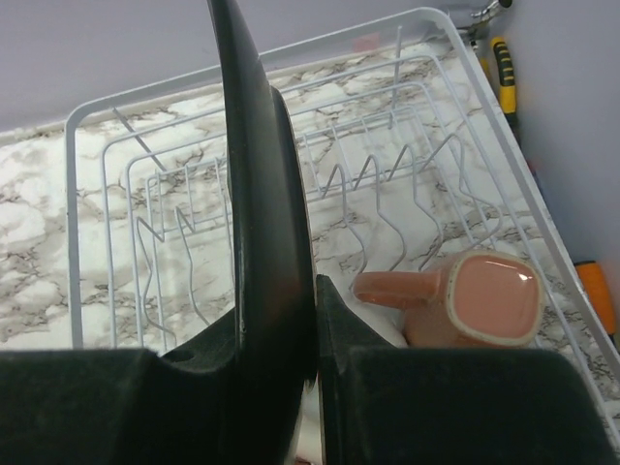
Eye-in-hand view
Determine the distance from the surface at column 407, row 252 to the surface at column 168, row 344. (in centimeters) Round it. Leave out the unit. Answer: 23
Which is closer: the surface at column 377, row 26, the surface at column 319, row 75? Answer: surface at column 377, row 26
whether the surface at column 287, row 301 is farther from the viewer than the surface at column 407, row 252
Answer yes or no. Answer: No.
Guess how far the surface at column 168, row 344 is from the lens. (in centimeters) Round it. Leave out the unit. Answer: 34
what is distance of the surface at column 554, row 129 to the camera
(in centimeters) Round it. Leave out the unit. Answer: 35
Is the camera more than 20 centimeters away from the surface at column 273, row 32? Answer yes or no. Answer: Yes.
